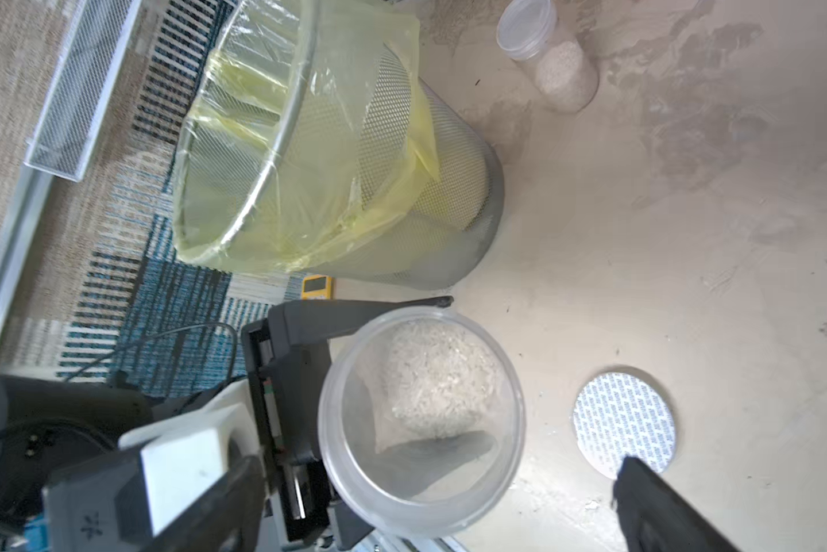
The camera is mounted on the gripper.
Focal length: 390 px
the small jar at column 537, row 41 longest dimension (cm) = 12.4
